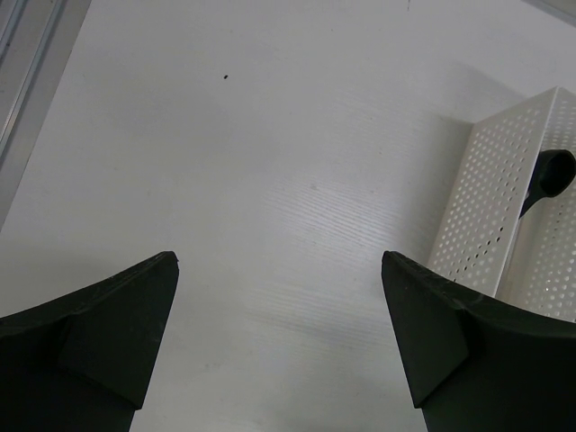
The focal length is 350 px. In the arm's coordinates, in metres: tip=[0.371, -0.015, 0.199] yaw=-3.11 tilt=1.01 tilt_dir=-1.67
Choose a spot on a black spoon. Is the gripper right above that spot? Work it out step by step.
Black spoon: at (554, 170)
Going straight down, the gripper lands at: (242, 259)
Offset right in the image: about 0.307 m
Offset up in the image: about 0.087 m
Image right, in the arm's axes = (cos(yaw), sin(yaw)) = (cos(-3.11), sin(-3.11)) = (-1.000, -0.032)
Image up, in the arm's axes = (-sin(yaw), cos(yaw)) = (0.032, -1.000)
Move = offset right * image right + offset up * image up = 0.307 * (-1.000, -0.032) + 0.087 * (0.032, -1.000) = (-0.304, -0.097) m
Goal = tip + move = (0.371, -0.015) + (-0.304, -0.097) = (0.067, -0.112) m
Distance to move = sqrt((-0.304)^2 + (-0.097)^2) = 0.319 m
Lined up (within 0.02 m)? 0.319 >= 0.02, so no
